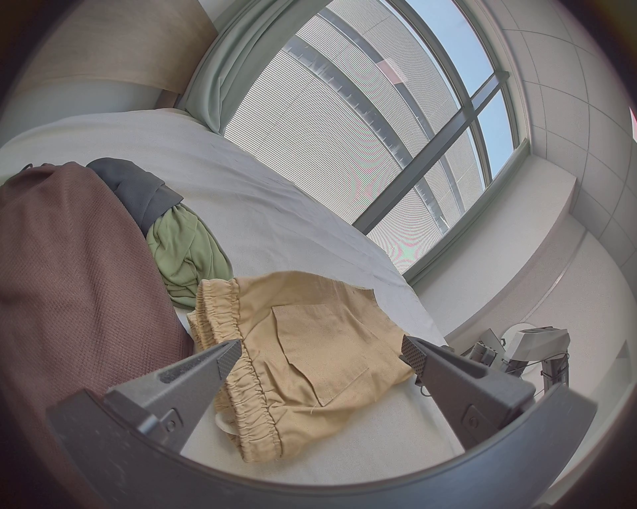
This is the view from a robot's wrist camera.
pixel <419, 291> farther than pixel <270, 300> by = 1.73 metres
pixel <361, 207> camera distance = 1.48 metres
distance from pixel <270, 300> to pixel <419, 291> = 2.20 metres
pixel <412, 275> camera range = 1.90 metres
pixel <459, 296> depth (from camera) = 1.56 metres
